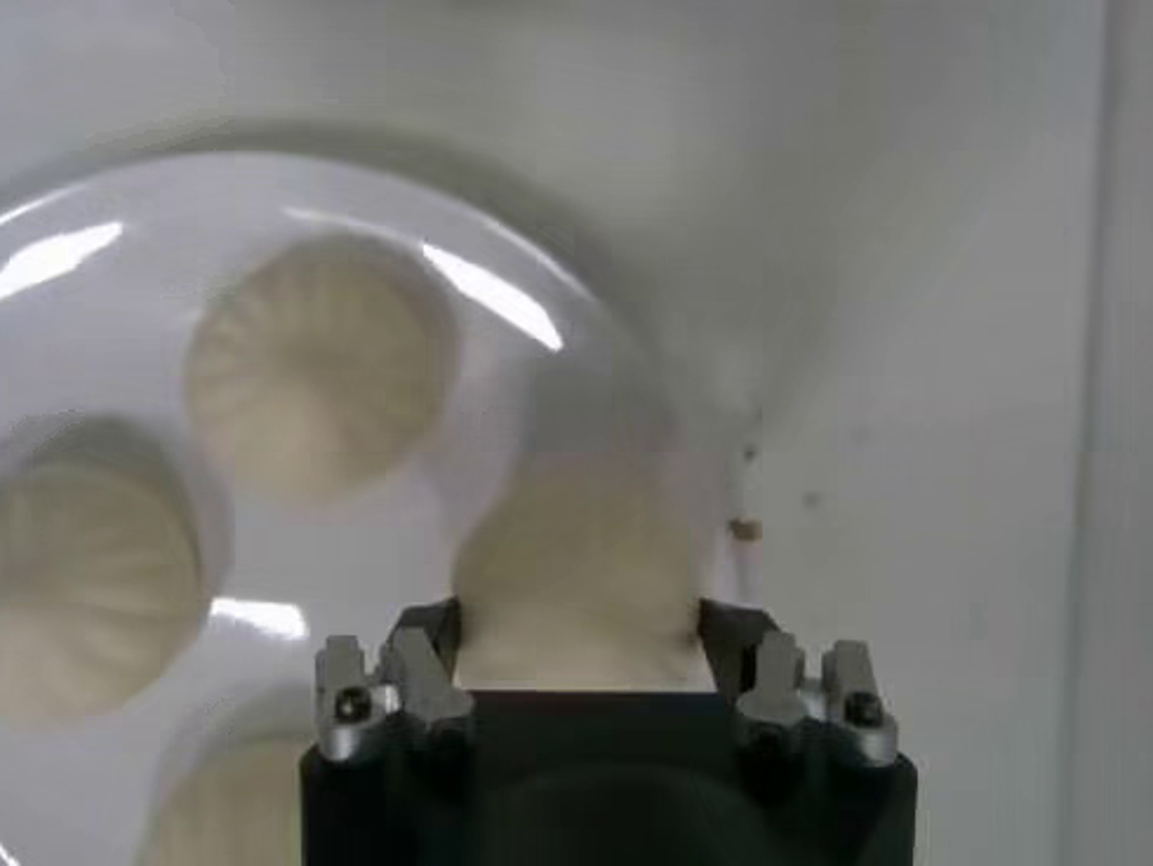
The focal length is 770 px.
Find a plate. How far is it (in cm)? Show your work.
Location: (27, 332)
Opposite edges: (49, 193), (284, 727)
Size in pixels = sqrt((284 - 49)^2 + (727 - 193)^2) = 583 px
Real size: about 20.0 cm
Distance from the camera = focal length * real size / size in pixels = 770 * 20.0 / 583 = 26.4 cm
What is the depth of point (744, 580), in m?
0.32
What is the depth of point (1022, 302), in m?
0.34
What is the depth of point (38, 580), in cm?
23.6
